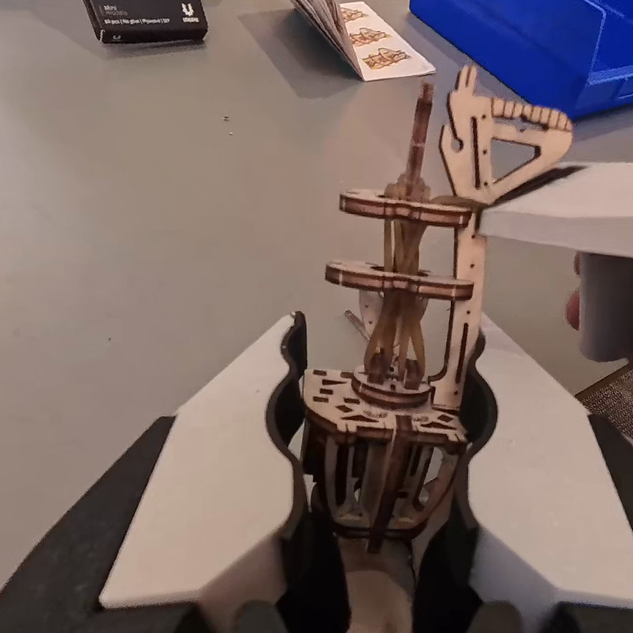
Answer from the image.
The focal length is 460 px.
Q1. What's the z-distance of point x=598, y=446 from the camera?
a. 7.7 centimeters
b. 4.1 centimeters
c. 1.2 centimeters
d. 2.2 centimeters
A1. a

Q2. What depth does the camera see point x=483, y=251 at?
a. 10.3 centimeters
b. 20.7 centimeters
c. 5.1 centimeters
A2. a

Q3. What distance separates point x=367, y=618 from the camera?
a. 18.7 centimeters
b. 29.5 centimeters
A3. a

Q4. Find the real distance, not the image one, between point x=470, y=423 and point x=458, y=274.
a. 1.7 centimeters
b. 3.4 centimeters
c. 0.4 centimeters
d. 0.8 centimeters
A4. b

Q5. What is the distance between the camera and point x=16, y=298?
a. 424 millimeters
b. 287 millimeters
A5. b

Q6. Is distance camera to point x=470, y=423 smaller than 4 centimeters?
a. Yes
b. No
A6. b

